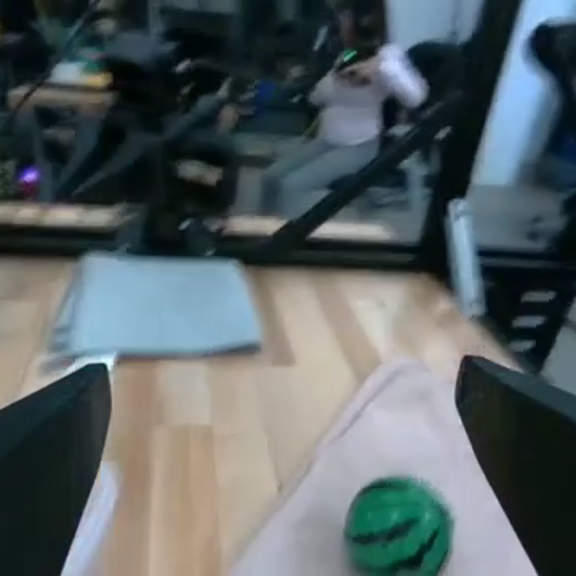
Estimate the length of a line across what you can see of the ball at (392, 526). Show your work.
Actual span ≈ 5.8 cm
Edge pixels: (346, 526), (453, 526)
Span in pixels = 453 - 346 = 107 px
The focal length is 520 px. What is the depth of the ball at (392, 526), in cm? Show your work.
Depth = focal length * actual span / span in pixels = 520 * 5.8 / 107 = 28.2 cm
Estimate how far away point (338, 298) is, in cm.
63.0
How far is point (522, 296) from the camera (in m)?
0.755
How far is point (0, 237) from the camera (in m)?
0.647
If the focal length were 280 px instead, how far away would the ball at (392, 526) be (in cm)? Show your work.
Depth = focal length * actual span / span in pixels = 280 * 5.8 / 107 = 15.2 cm
